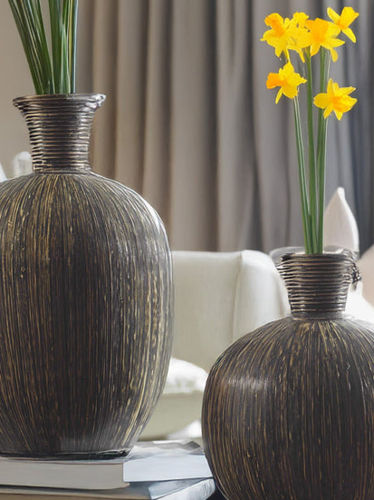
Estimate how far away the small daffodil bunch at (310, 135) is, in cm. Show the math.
Edges: (310, 19), (306, 253)
Real size ≈ 24.3 cm
Apparent size = √((310 − 306)² + (253 − 19)²) = 234 px
Focal length ≈ 2210 px
Distance = focal length × real size / apparent size = 2210 × 24.3 / 234 = 229.5 cm
